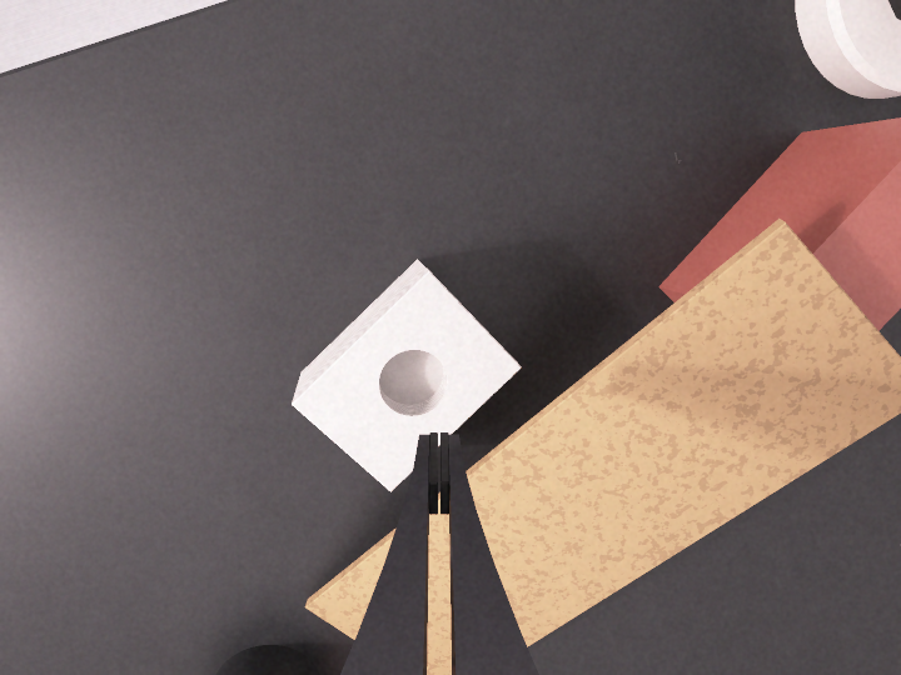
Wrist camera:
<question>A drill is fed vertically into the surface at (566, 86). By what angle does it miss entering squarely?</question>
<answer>Around 0°.</answer>
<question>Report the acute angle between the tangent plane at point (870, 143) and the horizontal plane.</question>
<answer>Around 90°.</answer>
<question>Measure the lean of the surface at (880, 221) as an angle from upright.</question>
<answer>Around 90°.</answer>
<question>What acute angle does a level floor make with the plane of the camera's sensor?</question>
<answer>Around 16°.</answer>
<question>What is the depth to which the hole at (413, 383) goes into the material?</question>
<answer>Around 13 mm.</answer>
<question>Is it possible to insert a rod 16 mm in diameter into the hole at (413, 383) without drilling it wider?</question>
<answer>Yes.</answer>
